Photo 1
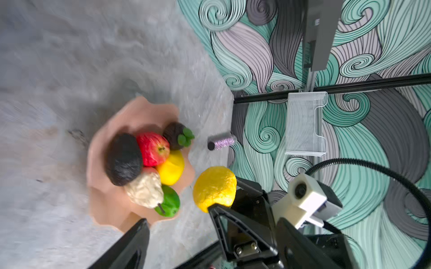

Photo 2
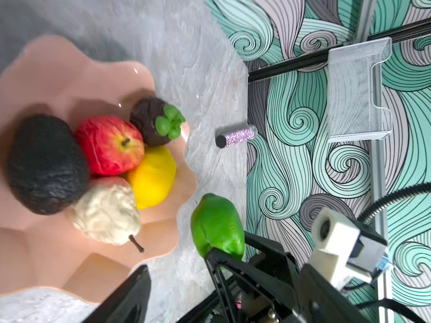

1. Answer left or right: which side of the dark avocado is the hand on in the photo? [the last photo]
Right.
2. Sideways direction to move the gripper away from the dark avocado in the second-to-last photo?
Right.
